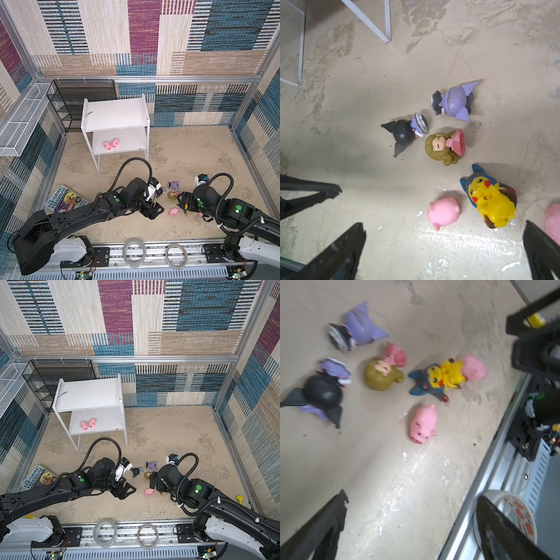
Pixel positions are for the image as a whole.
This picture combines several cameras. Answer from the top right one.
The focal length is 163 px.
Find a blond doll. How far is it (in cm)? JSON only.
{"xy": [444, 146], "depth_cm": 20.6}
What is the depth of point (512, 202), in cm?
16.3
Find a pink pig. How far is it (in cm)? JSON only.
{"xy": [443, 212], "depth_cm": 20.2}
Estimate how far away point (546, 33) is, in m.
0.21
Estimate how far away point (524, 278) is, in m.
0.18
